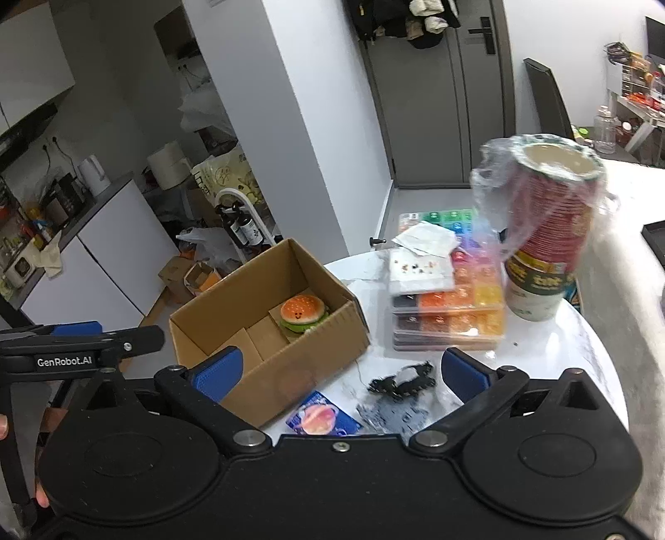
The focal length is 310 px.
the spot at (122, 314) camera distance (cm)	139
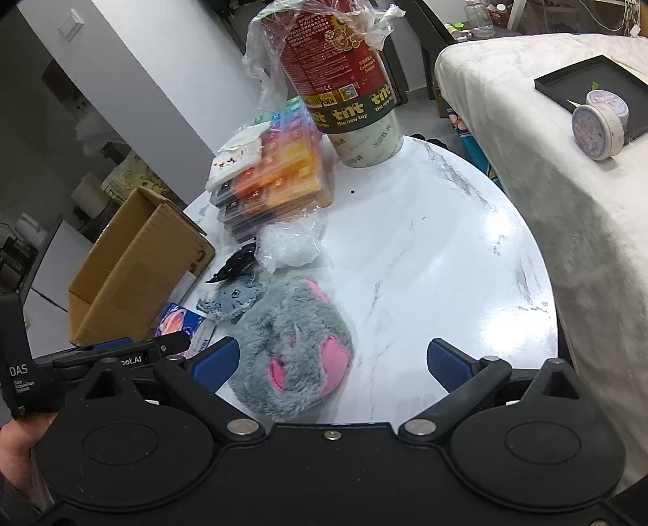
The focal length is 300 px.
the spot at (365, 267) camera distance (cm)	26
